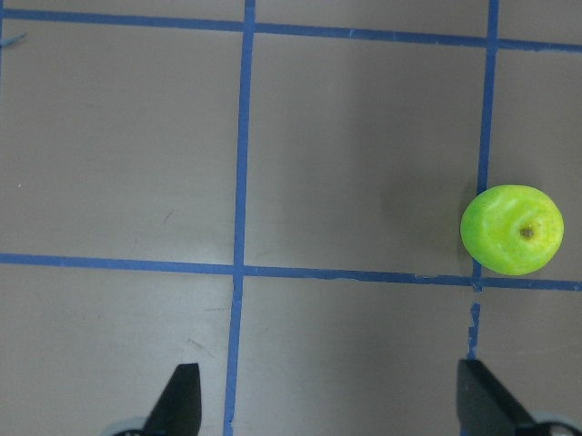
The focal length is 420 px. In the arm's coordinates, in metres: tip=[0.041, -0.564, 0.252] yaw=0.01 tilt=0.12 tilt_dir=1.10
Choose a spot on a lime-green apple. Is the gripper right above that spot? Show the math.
Lime-green apple: at (512, 226)
Going straight down, the gripper lands at: (293, 276)
Gap right in the picture ≈ 0.183 m
Gap up in the picture ≈ 0.047 m
Picture right, in the arm's axes = (cos(yaw), sin(yaw)) = (cos(0.01), sin(0.01)) = (1.000, 0.010)
Picture up, in the arm's axes = (-sin(yaw), cos(yaw)) = (-0.010, 1.000)
Move = gap right × picture right + gap up × picture up = 0.183 × (1.000, 0.010) + 0.047 × (-0.010, 1.000) = (0.183, 0.049) m
New position = tip + move = (0.041, -0.564) + (0.183, 0.049) = (0.224, -0.515) m
Length of the move = √(0.183² + 0.049²) = 0.189 m
Lined up (within 0.02 m)? 0.189 ≥ 0.02, so no
